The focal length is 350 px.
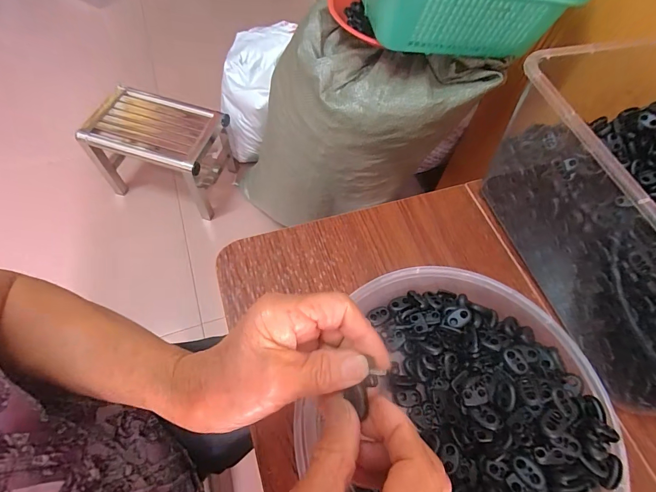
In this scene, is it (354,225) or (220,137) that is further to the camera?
(220,137)

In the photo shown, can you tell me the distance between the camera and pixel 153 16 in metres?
1.566

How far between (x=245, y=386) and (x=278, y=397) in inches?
0.72

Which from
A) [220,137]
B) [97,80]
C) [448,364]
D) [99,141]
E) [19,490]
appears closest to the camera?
[19,490]

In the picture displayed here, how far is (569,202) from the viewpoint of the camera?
281mm

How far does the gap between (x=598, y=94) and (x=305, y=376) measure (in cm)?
59.3

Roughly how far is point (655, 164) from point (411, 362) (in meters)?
0.311

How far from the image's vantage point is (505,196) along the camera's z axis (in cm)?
35.6

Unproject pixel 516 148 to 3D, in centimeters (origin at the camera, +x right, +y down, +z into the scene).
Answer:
(17.4, -9.0, 32.5)

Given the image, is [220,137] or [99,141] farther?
[220,137]

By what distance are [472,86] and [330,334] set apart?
0.440 m

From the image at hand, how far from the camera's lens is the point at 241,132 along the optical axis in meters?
0.908

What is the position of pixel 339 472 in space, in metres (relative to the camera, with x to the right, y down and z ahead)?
(0.006, 0.110, 0.170)

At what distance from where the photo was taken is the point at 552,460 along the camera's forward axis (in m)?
0.231

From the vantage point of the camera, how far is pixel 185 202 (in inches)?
38.53

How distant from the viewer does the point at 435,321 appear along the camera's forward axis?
29.3cm

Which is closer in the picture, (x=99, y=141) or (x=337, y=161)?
(x=337, y=161)

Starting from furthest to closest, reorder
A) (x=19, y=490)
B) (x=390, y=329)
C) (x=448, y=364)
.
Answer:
(x=390, y=329)
(x=448, y=364)
(x=19, y=490)

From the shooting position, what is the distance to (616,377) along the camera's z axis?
28.3 centimetres

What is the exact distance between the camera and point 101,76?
1.540 m

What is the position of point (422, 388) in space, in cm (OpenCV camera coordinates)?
(7.8, 11.7, 28.8)

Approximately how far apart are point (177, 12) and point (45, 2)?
0.492m

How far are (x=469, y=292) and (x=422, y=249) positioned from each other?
0.222 ft
